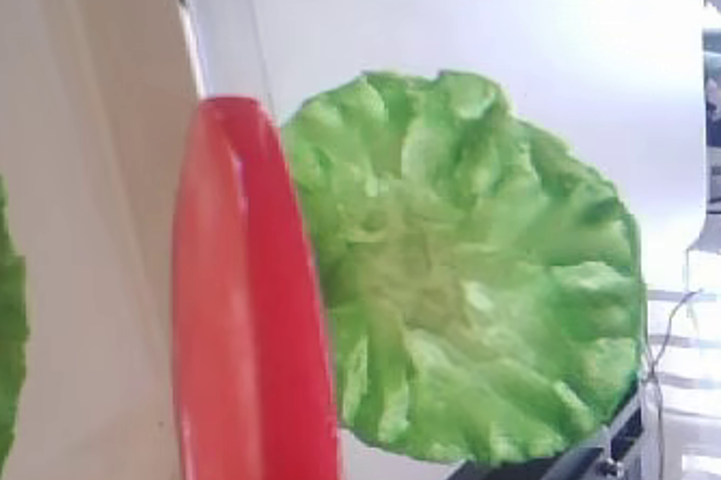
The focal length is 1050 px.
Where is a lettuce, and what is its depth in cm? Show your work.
Pixel: (473, 251)
Edges: (438, 79), (517, 460)
Size in pixels = √((517 - 438)² + (460 - 79)²) = 389 px
Real size ≈ 11.3 cm
Distance = focal length · real size / size in pixels = 1050 · 11.3 / 389 = 30.5 cm
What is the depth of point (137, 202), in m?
0.266
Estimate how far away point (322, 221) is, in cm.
30.2
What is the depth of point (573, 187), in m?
0.266
